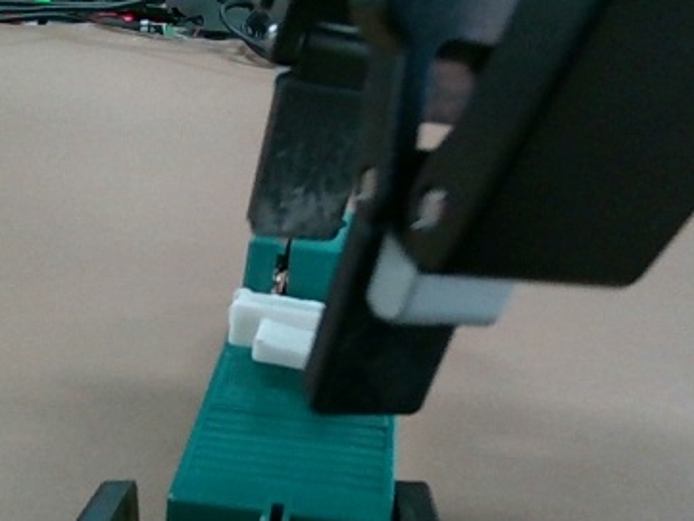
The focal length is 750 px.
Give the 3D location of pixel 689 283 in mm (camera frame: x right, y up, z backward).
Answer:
(134, -9, -296)

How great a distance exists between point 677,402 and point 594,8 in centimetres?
17.8

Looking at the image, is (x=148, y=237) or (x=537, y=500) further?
(x=148, y=237)

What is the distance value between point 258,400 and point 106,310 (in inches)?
4.12

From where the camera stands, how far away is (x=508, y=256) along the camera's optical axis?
0.099 m

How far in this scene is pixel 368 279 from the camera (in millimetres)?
118

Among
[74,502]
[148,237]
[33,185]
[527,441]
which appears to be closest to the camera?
[74,502]

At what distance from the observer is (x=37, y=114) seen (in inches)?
16.74

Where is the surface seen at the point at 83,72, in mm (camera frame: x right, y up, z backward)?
(-183, 131, -513)

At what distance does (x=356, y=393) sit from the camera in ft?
0.430

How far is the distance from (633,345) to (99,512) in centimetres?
18.4

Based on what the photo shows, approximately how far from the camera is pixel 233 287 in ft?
0.878

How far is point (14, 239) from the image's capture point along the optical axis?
0.287 meters

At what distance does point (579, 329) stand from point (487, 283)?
0.161m

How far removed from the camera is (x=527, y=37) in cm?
8.6

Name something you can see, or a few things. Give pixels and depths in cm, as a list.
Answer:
- load switch [279,458]: 14.8 cm

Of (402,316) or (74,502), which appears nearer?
(402,316)

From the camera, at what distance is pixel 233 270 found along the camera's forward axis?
0.913 feet
